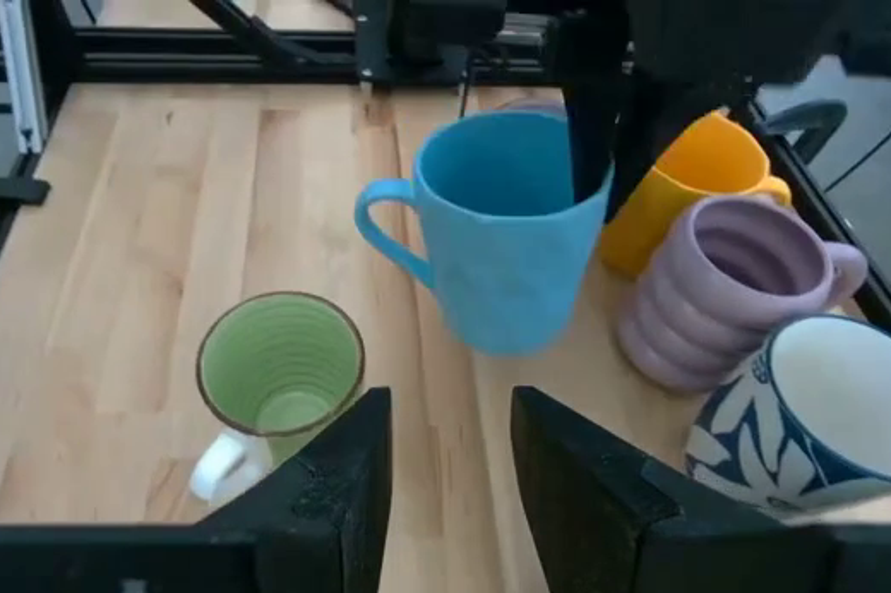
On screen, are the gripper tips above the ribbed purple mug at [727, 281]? No
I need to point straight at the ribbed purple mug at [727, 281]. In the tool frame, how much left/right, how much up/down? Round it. Right: 0.16m, down: 0.03m
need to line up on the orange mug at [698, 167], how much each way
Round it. Right: 0.19m, up: 0.01m
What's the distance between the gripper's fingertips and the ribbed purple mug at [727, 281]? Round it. About 0.24m
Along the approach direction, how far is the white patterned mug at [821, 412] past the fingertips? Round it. About 0.12m
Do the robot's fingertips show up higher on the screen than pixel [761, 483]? Yes
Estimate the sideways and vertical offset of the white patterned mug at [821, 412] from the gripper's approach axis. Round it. Right: 0.18m, down: 0.07m
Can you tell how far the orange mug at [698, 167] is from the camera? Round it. About 0.39m
